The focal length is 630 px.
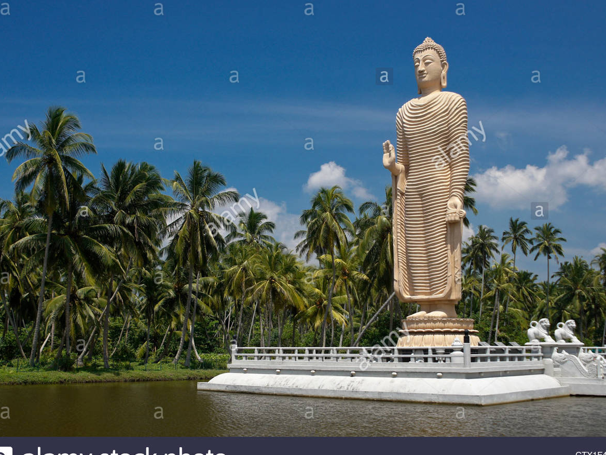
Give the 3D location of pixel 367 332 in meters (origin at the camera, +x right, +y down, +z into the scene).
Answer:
(5.02, 8.24, 48.94)

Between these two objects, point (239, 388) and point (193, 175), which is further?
point (193, 175)

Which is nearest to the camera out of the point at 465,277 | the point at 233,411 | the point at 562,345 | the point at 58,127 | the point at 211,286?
the point at 233,411

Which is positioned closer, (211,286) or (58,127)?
(58,127)

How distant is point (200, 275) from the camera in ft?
168

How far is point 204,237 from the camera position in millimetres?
39955

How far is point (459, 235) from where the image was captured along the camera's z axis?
27450 millimetres

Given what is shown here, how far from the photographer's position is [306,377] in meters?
25.2

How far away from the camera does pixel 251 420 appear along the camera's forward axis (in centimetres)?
1755

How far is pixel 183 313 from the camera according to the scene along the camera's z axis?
45.9 meters

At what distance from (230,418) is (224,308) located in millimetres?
36194

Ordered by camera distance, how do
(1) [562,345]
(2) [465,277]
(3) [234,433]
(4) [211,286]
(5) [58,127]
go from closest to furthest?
(3) [234,433] → (1) [562,345] → (5) [58,127] → (4) [211,286] → (2) [465,277]

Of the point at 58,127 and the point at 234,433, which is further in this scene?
the point at 58,127

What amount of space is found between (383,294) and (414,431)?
35.2 m

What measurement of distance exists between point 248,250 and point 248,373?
16.9 m

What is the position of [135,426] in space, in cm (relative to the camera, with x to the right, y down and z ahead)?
(-451, 535, 1672)

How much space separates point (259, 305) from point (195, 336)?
11.7m

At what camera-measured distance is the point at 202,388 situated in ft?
93.1

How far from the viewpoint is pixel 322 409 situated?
780 inches

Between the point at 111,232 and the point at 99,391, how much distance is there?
441 inches

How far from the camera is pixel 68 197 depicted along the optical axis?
34938mm

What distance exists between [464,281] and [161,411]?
40.8m

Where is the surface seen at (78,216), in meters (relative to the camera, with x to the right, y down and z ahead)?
(-13.15, -0.65, 36.49)
